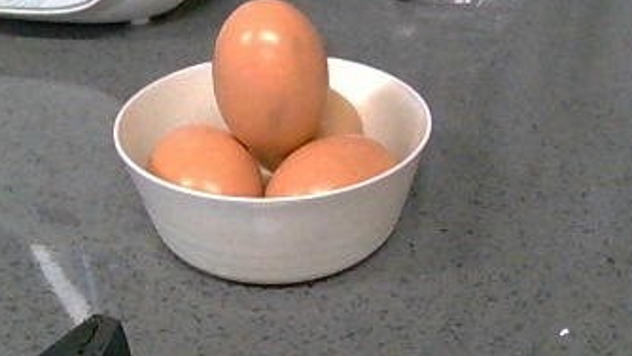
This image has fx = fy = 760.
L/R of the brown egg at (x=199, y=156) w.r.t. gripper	left
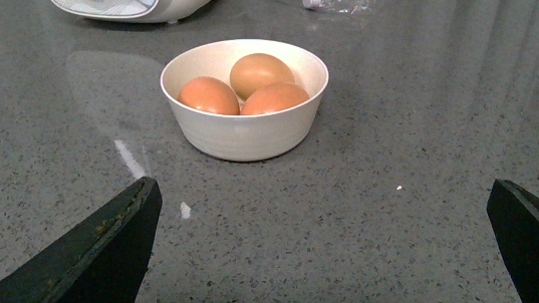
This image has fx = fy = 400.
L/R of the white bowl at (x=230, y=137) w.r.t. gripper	left
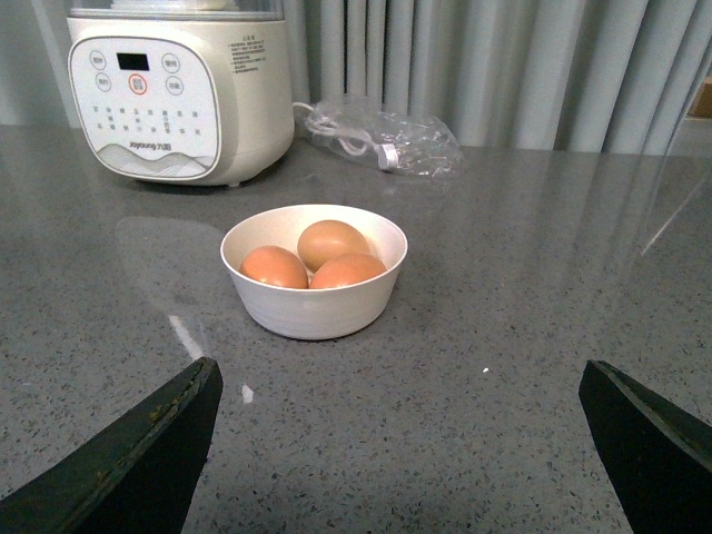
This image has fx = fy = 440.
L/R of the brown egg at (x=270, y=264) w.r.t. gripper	left
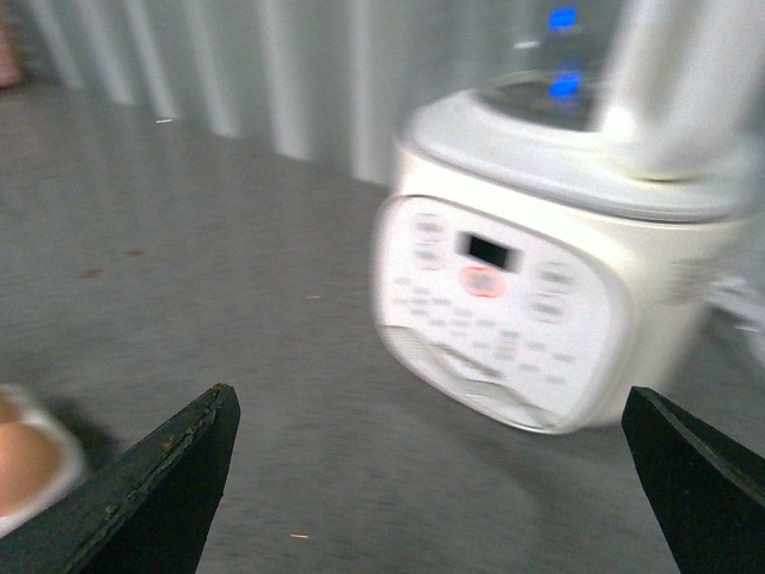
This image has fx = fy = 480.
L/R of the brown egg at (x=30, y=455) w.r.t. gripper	left
